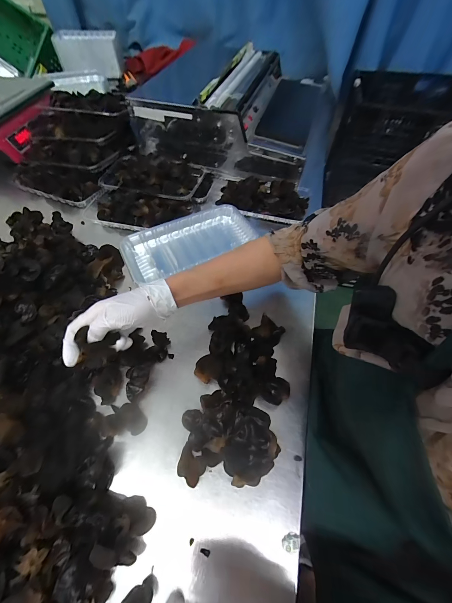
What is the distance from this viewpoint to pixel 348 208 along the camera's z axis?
0.898 feet

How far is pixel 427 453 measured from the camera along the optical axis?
0.213 metres

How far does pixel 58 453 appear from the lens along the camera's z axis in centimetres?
30.2

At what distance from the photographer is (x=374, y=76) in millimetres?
859

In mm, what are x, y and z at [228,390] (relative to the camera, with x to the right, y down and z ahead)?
(3, 122, 354)

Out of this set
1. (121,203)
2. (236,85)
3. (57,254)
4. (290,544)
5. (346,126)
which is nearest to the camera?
(290,544)

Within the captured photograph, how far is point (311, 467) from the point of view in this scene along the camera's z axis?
31.6 cm

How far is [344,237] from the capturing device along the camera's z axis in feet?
0.922

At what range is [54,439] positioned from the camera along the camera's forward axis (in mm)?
308

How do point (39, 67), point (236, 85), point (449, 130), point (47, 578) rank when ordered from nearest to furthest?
point (449, 130), point (47, 578), point (236, 85), point (39, 67)

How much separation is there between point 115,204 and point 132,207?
0.120 ft

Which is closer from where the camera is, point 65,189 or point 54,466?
point 54,466

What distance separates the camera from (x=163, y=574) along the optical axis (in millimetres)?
269

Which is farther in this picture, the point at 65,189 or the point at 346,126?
the point at 346,126

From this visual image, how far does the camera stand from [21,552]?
0.771 feet

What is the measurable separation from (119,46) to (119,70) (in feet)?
0.366

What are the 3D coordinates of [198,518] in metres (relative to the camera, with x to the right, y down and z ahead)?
(-0.031, 0.252, 0.298)

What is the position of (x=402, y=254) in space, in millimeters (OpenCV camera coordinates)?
(153, -41, 223)

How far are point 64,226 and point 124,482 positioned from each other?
18.86 inches

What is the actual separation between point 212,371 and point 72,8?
150.0 cm

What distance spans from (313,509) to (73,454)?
0.951ft

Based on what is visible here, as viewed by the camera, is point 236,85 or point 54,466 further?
point 236,85

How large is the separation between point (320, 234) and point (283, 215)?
0.277 meters
